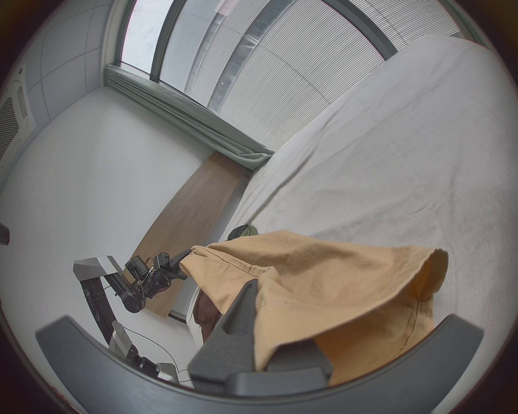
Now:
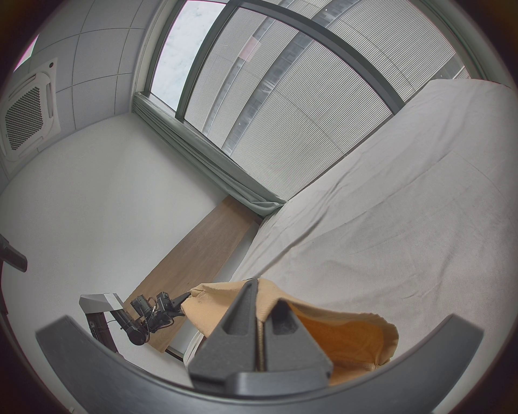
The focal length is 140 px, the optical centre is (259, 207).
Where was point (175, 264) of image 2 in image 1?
[166, 226]
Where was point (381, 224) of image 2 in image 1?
[375, 147]
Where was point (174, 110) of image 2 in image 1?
[148, 72]
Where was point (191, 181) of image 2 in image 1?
[173, 142]
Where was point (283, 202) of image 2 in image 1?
[272, 153]
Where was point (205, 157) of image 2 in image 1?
[186, 114]
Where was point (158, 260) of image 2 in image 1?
[149, 224]
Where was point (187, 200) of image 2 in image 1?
[172, 160]
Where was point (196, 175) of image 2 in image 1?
[178, 135]
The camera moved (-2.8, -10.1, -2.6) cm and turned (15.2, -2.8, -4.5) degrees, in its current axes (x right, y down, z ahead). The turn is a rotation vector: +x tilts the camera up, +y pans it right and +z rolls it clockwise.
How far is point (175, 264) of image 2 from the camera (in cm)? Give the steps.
Same point in image 1: (166, 226)
Lens distortion: too large to triangulate
Depth ≈ 88.1 cm
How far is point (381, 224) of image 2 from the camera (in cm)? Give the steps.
Same point in image 1: (375, 147)
Lens distortion: too large to triangulate
Depth ≈ 30.9 cm
